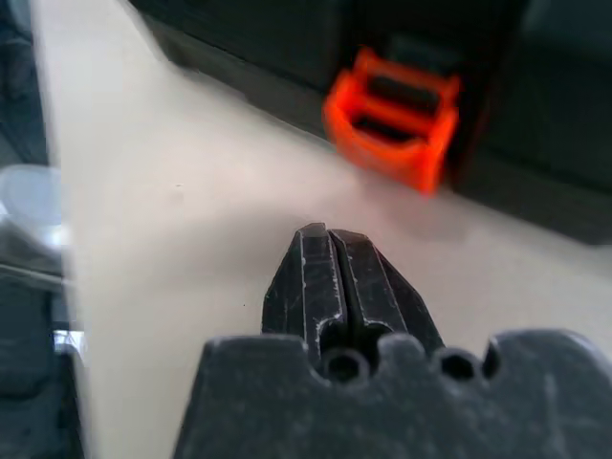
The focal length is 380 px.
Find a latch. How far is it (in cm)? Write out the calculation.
Pixel: (393, 120)
Endpoints: (373, 170), (405, 66)
Size in pixels = sqrt((405 - 373)^2 + (170 - 66)^2) = 109 px
Real size: about 2.6 cm
Depth = focal length * real size / size in pixels = 380 * 2.6 / 109 = 9.1 cm
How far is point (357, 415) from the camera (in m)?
0.04
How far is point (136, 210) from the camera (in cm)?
12.4
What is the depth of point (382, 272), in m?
0.07
